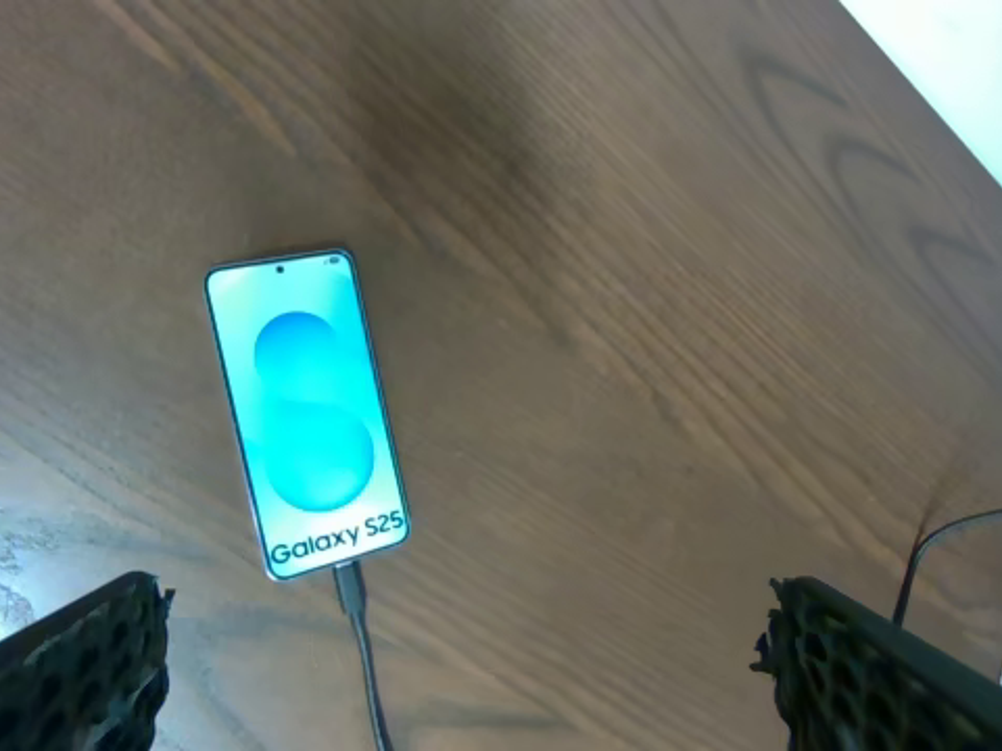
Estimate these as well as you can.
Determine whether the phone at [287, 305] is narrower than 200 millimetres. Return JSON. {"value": true}
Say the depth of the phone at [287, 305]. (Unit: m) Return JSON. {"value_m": 0.312}
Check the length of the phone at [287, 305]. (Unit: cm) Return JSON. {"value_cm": 14.4}
